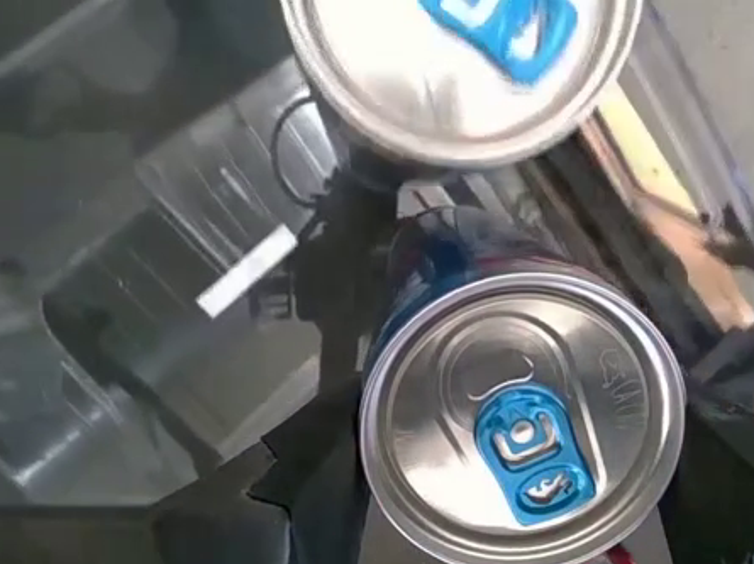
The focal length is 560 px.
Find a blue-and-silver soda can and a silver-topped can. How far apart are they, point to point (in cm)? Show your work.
Blue-and-silver soda can: at (522, 420), depth ≈ 8.2 cm
Silver-topped can: at (458, 80), depth ≈ 7.8 cm
Gap in the image plane ≈ 5.0 cm
Depth gap = 8.2 − 7.8 = 0.4 cm
Total distance = √(gap in the image plane² + depth gap²) = √(5.0² + 0.4²) = 5.0 cm
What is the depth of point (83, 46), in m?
0.192
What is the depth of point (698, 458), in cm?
7.4
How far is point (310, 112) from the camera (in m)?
0.203
